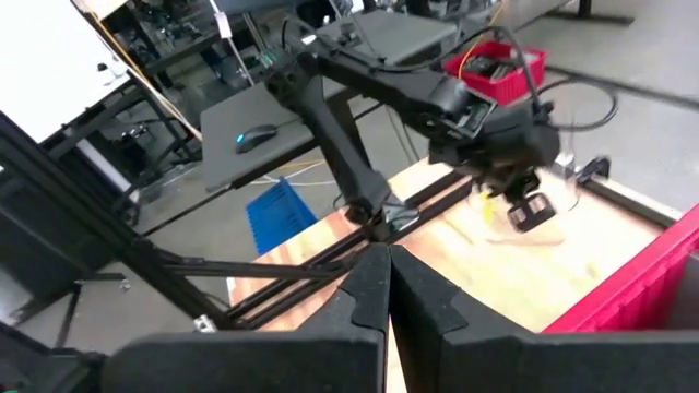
[INFO] sensor-to-point at (223, 224) distance: 247.6 centimeters
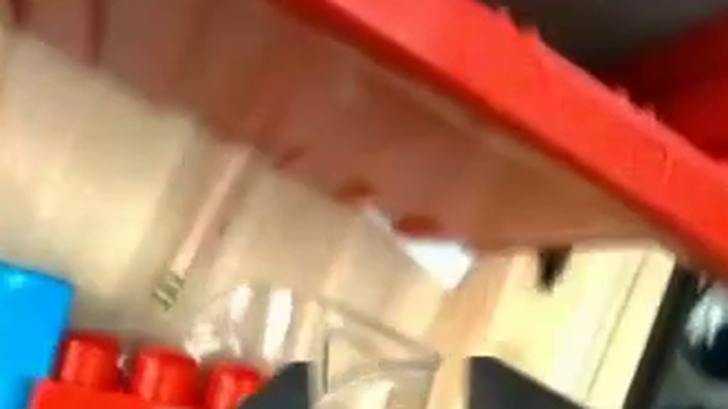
[INFO] sensor-to-point at (632, 339) distance: 39.7 centimeters
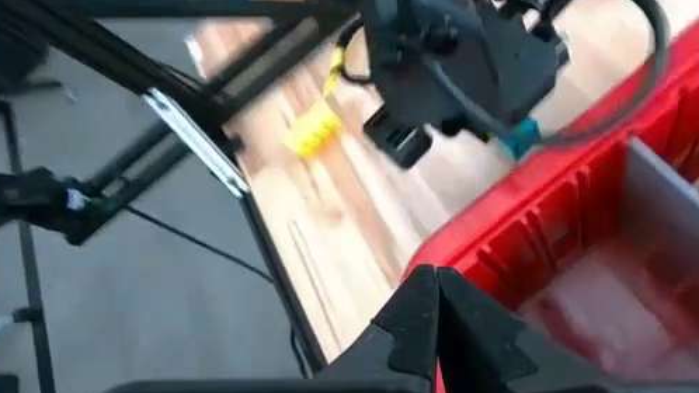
[INFO] sensor-to-point at (364, 278) distance: 46.7 centimeters
